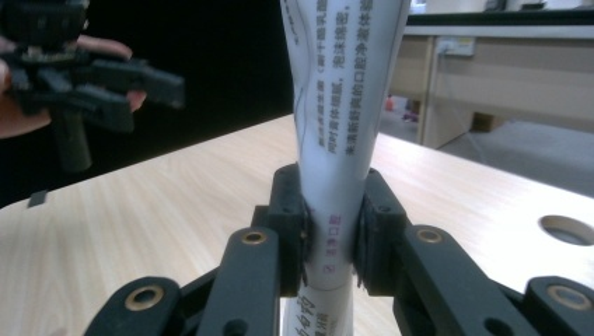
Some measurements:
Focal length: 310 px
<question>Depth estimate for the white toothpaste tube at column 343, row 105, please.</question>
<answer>I'd estimate 6.5 cm.</answer>
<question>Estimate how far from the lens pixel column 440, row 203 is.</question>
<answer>It's about 37.4 cm away.</answer>
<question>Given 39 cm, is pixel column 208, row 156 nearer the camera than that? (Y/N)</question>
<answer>N</answer>
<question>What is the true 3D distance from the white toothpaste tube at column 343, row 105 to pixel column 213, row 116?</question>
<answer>The distance is about 118.9 cm.</answer>
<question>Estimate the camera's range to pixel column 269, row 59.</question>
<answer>It's roughly 133.9 cm from the lens.</answer>
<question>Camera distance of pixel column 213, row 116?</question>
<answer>119.0 cm from the camera.</answer>
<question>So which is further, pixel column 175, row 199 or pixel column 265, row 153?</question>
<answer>Pixel column 265, row 153 is more distant.</answer>
